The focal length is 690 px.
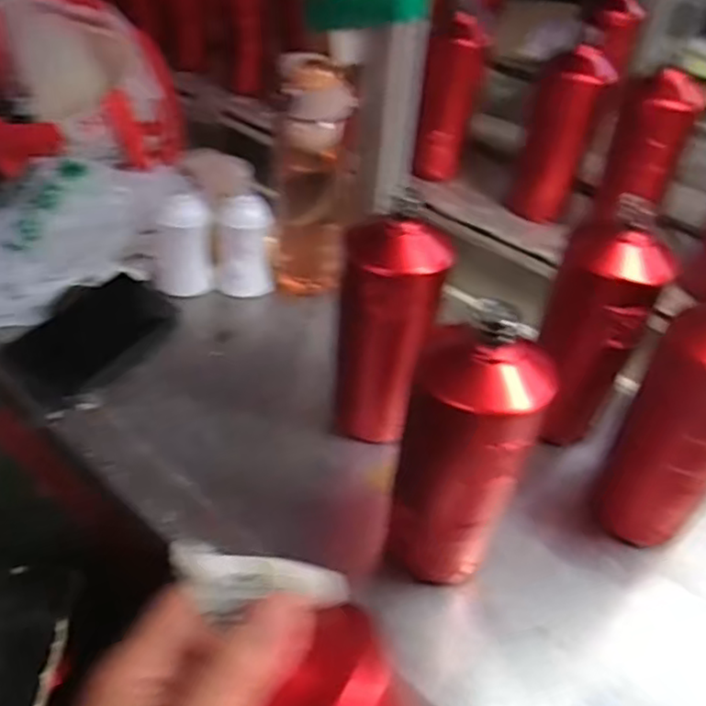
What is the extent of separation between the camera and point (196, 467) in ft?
1.79

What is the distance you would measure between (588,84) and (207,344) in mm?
475

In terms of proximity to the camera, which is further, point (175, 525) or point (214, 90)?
point (214, 90)

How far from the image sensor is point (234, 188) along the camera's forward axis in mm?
849

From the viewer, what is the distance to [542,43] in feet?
3.89

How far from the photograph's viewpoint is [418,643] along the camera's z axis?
0.48 meters

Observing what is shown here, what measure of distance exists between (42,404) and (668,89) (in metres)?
0.67

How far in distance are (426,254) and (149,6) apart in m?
0.89

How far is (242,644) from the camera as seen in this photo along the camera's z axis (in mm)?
220

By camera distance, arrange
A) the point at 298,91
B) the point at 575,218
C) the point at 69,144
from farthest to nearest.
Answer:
1. the point at 575,218
2. the point at 69,144
3. the point at 298,91

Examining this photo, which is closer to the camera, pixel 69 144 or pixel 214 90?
pixel 69 144

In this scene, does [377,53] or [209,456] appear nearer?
[209,456]

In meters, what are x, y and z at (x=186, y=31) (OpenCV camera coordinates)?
(-0.275, -0.530, 1.135)

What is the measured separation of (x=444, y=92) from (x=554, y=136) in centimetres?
14.8

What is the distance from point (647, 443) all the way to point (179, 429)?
36.3 cm

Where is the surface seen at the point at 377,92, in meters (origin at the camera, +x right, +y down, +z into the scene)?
(0.023, -0.245, 0.653)

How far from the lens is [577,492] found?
573 mm

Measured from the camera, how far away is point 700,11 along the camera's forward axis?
1075 millimetres

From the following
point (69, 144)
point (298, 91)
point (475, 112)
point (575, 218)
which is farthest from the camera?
point (475, 112)

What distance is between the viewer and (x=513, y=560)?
514 millimetres

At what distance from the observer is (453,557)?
0.47 m

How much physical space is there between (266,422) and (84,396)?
16.1 cm

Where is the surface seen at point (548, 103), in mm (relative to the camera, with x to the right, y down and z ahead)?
(218, -278, 781)
